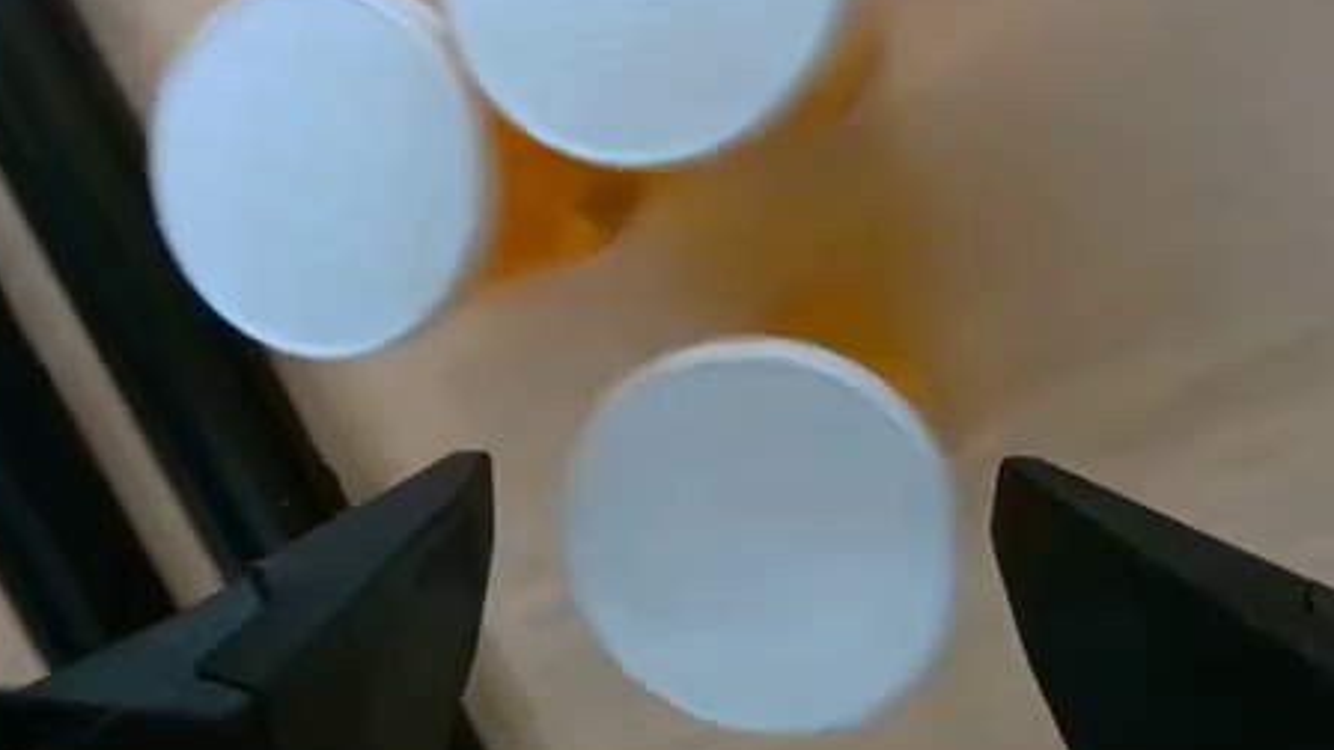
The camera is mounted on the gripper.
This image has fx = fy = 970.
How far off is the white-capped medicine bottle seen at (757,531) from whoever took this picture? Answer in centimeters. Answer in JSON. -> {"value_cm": 10.5}
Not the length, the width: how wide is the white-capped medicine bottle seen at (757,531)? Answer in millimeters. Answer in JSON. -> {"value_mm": 44}
